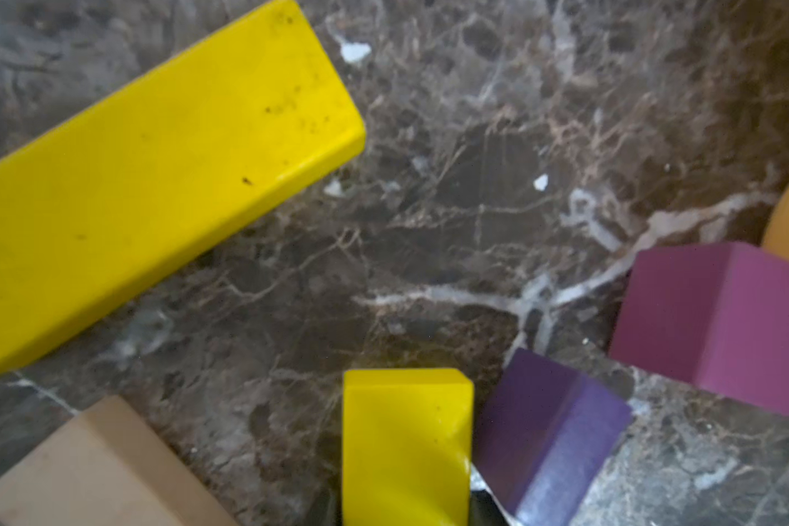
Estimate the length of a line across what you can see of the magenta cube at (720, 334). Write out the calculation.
Physical size ≈ 3.0 cm
Edge pixels: (703, 389), (750, 245)
Size in pixels = √((750 − 703)² + (389 − 245)²) = 151 px
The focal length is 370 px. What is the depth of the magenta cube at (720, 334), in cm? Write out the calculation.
Distance = focal length × physical size / size in pixels = 370 × 3.0 / 151 = 7.4 cm
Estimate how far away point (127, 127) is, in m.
0.07
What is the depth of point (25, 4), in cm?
8.0
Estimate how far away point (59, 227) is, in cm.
7.1
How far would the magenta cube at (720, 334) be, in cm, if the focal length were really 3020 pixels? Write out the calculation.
Distance = focal length × physical size / size in pixels = 3020 × 3.0 / 151 = 60.0 cm
